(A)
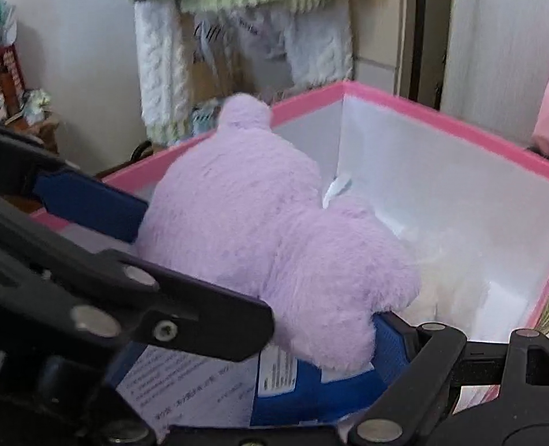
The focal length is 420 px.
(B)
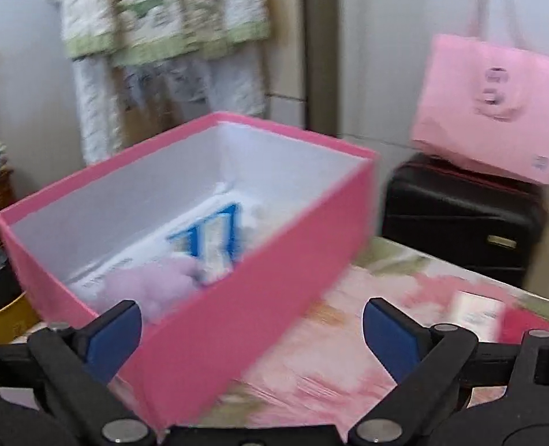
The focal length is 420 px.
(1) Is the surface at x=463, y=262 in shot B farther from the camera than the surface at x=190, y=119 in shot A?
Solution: No.
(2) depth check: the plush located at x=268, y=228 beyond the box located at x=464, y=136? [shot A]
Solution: No.
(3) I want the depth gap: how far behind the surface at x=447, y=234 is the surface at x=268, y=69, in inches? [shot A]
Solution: 41.3 inches.
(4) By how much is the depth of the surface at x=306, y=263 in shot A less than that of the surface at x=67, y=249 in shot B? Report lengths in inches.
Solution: 10.0 inches.
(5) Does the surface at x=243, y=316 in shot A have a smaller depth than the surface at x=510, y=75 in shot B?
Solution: Yes.
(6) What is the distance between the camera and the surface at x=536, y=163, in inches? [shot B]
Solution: 28.6 inches.
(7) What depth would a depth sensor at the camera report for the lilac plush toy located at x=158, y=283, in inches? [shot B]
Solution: 13.0 inches.
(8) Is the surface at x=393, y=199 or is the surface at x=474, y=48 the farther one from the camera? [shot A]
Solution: The surface at x=474, y=48.
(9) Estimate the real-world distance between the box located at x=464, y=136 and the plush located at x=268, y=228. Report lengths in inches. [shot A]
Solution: 8.0 inches.
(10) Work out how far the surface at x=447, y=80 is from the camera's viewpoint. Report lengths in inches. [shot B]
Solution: 32.1 inches.
